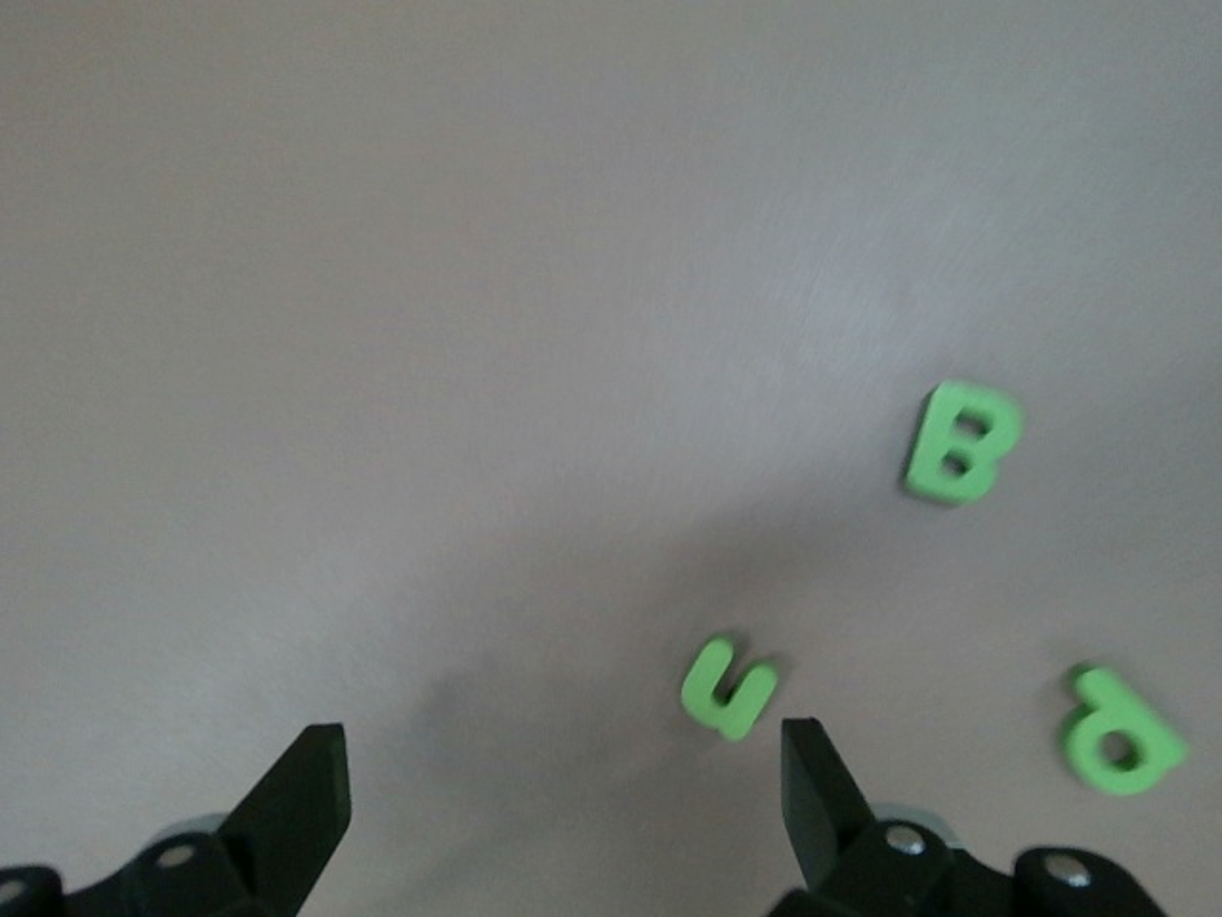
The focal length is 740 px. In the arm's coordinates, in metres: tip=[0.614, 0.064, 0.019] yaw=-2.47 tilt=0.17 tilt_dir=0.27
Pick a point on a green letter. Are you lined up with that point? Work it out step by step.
Green letter: at (974, 421)
Spot straight below the gripper: (589, 689)
Gap right in the picture ~ 0.093 m
Gap up in the picture ~ 0.068 m
Picture right, in the arm's axes = (cos(yaw), sin(yaw)) = (cos(-2.47), sin(-2.47)) = (-0.783, -0.622)
Picture up, in the arm's axes = (-sin(yaw), cos(yaw)) = (0.622, -0.783)
Move = gap right * picture right + gap up * picture up = 0.093 * (-0.783, -0.622) + 0.068 * (0.622, -0.783) = (-0.031, -0.111) m
Target = tip + move = (0.614, 0.064) + (-0.031, -0.111) = (0.583, -0.047) m
Length of the move = sqrt((-0.031)**2 + (-0.111)**2) = 0.115 m
Lined up (within 0.02 m)? 0.115 >= 0.02, so no
